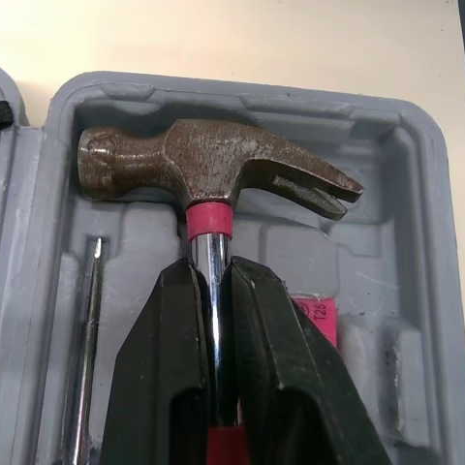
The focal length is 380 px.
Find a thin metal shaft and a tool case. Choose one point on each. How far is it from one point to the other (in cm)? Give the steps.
Thin metal shaft: pixel (210, 247), depth ≈ 9.6 cm
Tool case: pixel (16, 223), depth ≈ 10.3 cm
Offset in the image plane ≈ 5.2 cm
Depth offset = 10.3 − 9.6 = 0.7 cm
Total distance = √(offset in the image plane² + depth offset²) = √(5.2² + 0.7²) = 5.2 cm
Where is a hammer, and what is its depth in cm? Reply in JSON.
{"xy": [203, 160], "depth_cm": 10.1}
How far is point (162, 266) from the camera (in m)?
0.106
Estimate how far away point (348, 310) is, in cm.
11.0
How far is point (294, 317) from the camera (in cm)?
7.1
